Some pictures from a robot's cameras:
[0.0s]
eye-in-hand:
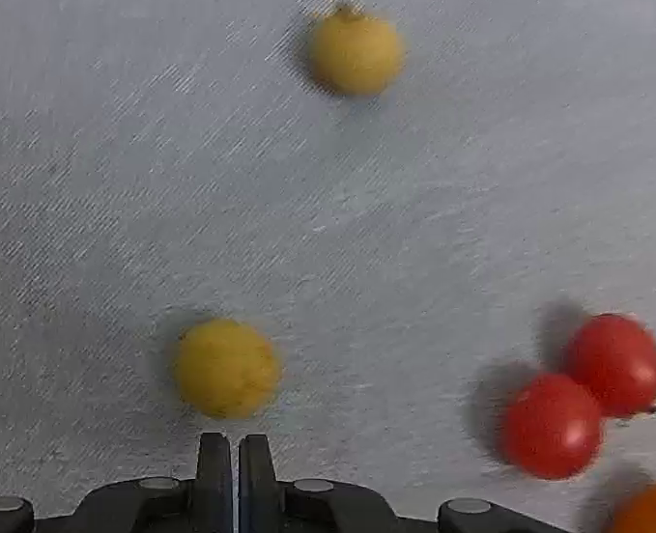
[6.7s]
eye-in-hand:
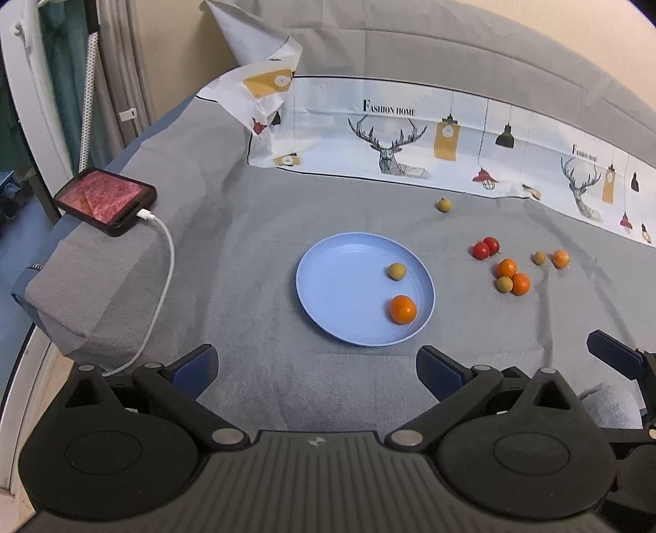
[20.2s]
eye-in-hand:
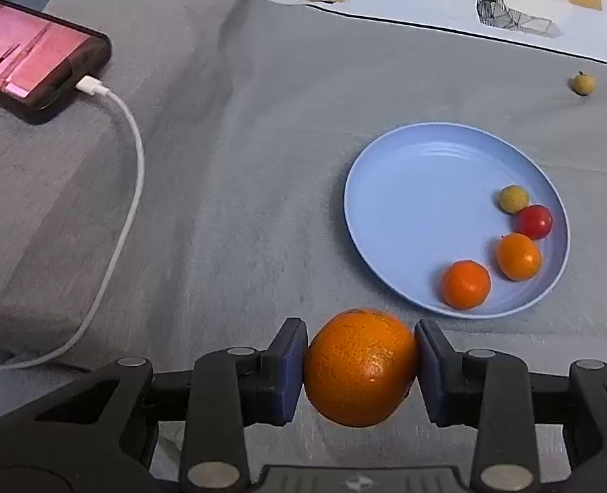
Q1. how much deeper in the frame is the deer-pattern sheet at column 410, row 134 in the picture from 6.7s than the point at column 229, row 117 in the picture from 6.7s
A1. about 18.6 cm

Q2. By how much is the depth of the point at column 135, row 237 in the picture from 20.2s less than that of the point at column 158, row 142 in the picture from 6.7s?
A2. 5.5 cm

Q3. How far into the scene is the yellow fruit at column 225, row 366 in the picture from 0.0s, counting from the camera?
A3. about 17.1 cm

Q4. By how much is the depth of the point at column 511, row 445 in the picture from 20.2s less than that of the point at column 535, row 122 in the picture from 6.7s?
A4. 50.4 cm

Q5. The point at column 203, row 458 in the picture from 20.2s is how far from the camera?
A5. about 6.7 cm

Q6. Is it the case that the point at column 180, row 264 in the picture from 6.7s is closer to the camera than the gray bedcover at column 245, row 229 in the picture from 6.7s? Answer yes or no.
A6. yes

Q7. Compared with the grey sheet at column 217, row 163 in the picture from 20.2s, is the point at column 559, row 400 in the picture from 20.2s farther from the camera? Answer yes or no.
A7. no

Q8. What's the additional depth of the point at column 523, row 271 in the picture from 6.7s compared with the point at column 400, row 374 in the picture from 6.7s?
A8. about 12.2 cm

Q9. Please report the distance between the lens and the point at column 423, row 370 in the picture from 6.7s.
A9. about 13.5 cm

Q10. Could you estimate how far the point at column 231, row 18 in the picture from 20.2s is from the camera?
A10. about 43.8 cm

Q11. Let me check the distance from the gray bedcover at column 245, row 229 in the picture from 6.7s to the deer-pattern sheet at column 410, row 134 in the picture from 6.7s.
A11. about 46.6 cm

